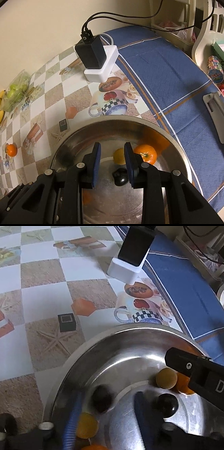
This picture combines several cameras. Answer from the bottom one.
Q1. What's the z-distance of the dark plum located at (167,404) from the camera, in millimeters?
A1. about 164 mm

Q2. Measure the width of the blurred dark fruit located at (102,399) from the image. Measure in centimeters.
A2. about 2.4 cm

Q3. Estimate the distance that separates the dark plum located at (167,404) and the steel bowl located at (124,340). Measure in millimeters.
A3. about 85 mm

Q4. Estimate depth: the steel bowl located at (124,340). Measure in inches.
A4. about 7.0 in

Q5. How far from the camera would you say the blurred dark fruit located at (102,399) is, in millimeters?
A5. about 166 mm

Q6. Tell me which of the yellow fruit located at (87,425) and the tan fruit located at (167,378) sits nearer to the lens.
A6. the yellow fruit

